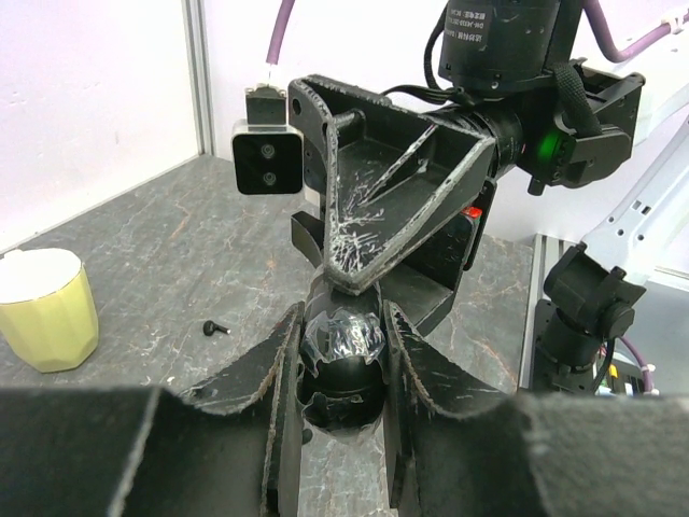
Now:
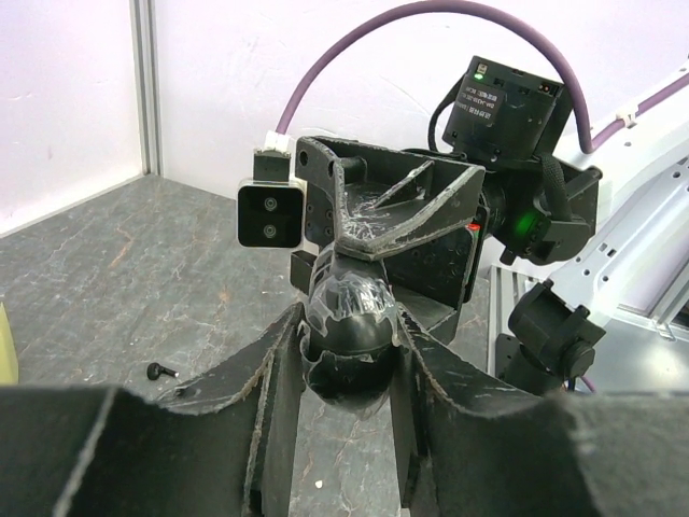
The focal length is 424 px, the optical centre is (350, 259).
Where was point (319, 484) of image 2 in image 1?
hidden
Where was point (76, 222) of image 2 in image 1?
[141, 199]
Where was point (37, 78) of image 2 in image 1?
[103, 70]
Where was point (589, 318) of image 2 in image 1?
[626, 278]
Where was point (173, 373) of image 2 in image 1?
[226, 330]
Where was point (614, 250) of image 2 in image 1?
[648, 207]
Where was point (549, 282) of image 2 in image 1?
[582, 245]
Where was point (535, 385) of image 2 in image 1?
[572, 347]
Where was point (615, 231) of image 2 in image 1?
[649, 186]
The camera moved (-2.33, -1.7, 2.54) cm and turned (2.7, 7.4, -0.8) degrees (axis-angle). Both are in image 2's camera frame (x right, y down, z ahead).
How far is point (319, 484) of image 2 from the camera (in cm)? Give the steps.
Match in image 1: hidden, so can't triangulate
Depth: about 38.8 cm
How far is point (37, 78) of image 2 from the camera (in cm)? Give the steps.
Match in image 1: (103, 70)
Lens distortion: small
With the camera's turn undone = (103, 70) rotated by (-2.7, -7.4, 0.8) degrees = (32, 74)
Disparity in x = 32 - 37 = -5 px, too small to triangulate
Depth: about 61.5 cm
